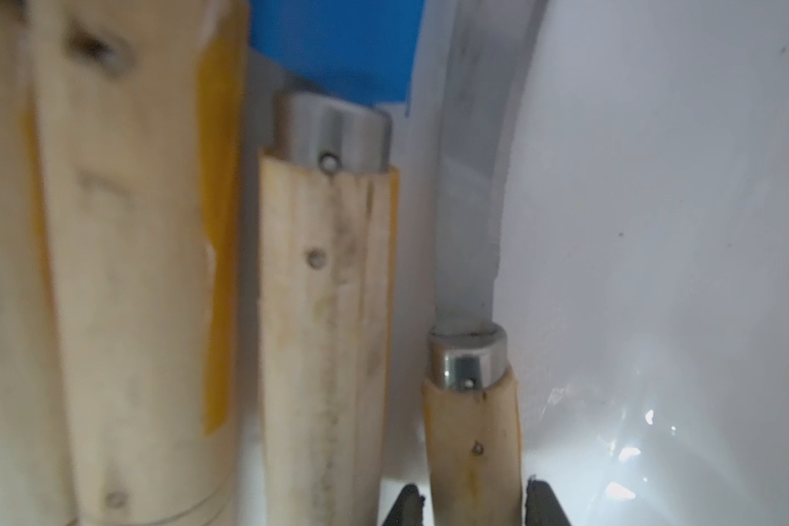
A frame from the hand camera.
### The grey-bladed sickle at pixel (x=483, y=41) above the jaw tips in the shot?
Yes.

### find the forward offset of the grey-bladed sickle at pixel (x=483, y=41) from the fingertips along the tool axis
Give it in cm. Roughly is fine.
Approximately 2 centimetres.

